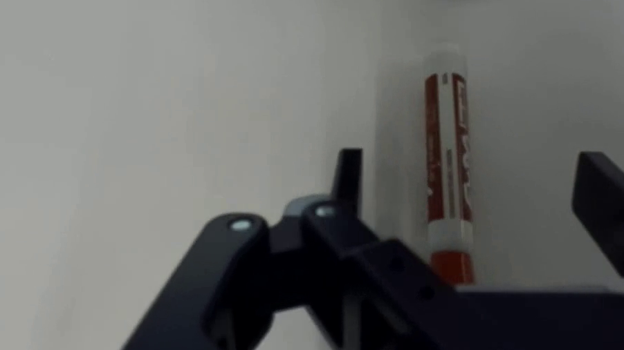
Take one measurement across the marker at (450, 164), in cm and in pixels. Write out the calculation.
Real size ≈ 1.7 cm
Opposite edges: (426, 165), (469, 164)
Size in the image = √((469 - 426)² + (165 - 164)²) = 43 px
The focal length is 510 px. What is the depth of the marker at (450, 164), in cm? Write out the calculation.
Distance from the camera = focal length × real size / size in the image = 510 × 1.7 / 43 = 20.2 cm
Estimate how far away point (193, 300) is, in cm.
9.0
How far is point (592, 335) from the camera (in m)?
0.085
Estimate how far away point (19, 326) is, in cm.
17.1
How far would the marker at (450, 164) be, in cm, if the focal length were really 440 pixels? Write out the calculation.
Distance from the camera = focal length × real size / size in the image = 440 × 1.7 / 43 = 17.4 cm
